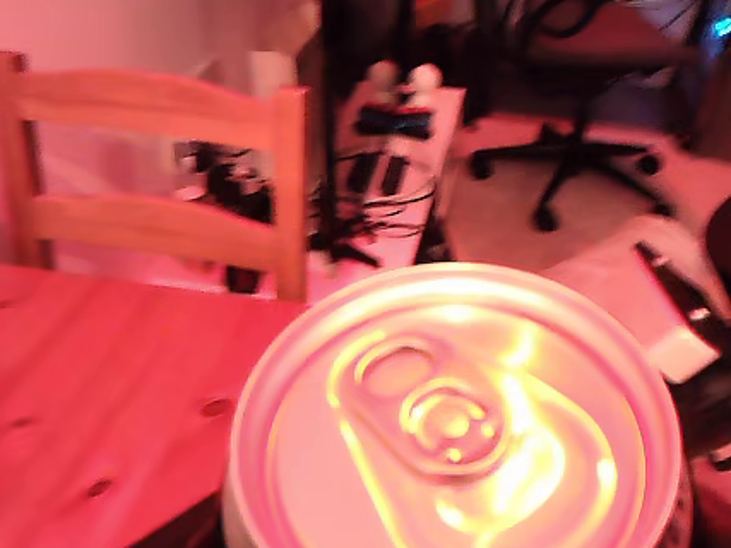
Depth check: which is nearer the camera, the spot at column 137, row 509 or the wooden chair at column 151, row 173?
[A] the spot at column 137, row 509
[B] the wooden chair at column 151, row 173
A
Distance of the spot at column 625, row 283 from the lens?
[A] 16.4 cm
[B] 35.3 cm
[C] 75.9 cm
B
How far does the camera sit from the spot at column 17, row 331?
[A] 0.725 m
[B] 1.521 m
A
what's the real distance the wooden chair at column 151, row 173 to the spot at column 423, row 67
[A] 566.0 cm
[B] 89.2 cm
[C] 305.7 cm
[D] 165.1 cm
B
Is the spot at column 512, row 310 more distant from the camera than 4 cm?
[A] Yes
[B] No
A
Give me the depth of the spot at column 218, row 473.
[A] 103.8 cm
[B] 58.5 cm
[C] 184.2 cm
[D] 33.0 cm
B
